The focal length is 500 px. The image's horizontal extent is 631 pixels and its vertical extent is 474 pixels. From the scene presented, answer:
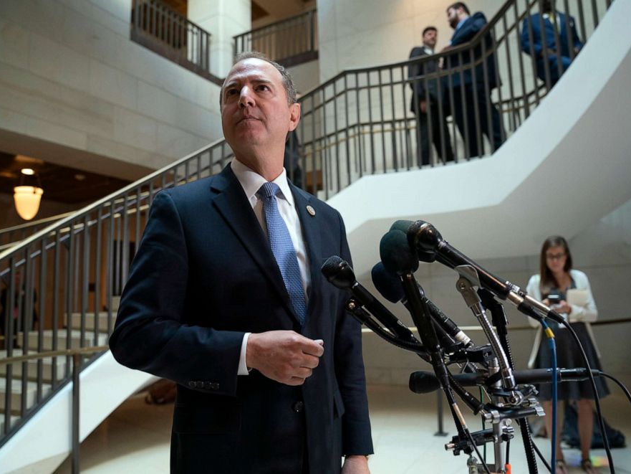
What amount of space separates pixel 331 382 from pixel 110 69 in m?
6.97

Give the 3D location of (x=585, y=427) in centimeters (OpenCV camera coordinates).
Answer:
(180, 126, 327)

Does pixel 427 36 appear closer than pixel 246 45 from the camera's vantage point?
Yes

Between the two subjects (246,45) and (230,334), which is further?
(246,45)

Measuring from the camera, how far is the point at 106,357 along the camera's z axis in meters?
3.83

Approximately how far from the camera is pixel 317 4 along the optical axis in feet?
27.6

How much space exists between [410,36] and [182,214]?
740cm

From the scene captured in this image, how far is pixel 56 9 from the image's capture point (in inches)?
248

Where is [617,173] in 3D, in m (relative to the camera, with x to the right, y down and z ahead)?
(2.45, -0.51, 3.97)

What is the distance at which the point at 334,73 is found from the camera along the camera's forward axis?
811 centimetres

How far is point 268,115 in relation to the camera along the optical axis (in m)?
1.16

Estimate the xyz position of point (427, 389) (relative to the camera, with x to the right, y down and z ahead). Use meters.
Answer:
(0.20, 0.27, 0.88)

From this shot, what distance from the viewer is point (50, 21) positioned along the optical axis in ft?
20.4

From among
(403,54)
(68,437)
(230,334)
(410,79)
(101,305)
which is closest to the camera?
(230,334)

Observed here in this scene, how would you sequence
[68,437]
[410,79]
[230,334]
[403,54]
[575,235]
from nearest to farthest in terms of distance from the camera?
[230,334]
[68,437]
[410,79]
[575,235]
[403,54]

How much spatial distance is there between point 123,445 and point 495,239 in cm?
402

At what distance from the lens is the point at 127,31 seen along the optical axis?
723cm

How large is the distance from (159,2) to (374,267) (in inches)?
359

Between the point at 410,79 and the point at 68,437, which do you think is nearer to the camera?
the point at 68,437

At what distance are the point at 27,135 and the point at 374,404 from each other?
5.05m

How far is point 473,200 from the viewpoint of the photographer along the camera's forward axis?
14.1 feet

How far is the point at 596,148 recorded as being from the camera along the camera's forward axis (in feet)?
11.9

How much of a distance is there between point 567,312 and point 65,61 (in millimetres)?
6317
